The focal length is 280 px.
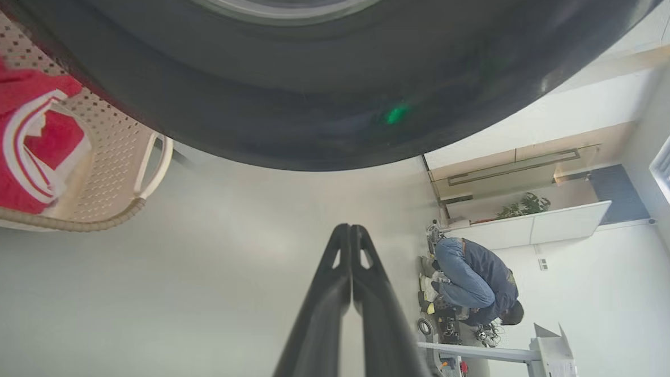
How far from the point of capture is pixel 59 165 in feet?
1.085

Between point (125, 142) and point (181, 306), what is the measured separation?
0.270m

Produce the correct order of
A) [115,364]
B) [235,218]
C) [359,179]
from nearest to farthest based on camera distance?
[115,364] → [235,218] → [359,179]

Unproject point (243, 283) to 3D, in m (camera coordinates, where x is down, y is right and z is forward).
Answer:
(0.197, -0.188, 0.571)

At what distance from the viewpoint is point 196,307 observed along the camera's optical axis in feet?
1.542

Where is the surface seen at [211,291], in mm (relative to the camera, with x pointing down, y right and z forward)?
(187, -223, 502)

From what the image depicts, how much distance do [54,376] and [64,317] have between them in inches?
2.53

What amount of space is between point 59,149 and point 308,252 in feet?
1.948

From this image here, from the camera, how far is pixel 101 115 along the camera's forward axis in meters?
0.365

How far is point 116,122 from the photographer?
0.359m

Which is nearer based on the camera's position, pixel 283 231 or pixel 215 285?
pixel 215 285

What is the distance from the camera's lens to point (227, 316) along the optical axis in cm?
51.7

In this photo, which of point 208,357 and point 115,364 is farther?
point 208,357

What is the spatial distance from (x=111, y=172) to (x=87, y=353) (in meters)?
0.229

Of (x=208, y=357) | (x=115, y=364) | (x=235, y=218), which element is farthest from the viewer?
(x=235, y=218)

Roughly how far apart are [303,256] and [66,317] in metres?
0.518

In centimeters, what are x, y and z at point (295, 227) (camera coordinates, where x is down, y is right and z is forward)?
(11.0, -10.9, 79.1)

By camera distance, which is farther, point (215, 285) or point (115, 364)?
point (215, 285)

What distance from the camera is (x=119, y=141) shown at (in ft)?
1.127

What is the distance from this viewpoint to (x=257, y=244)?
640 millimetres

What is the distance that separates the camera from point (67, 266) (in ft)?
1.110

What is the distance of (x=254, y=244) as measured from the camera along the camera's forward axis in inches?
24.80

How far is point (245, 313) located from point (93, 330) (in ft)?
0.845
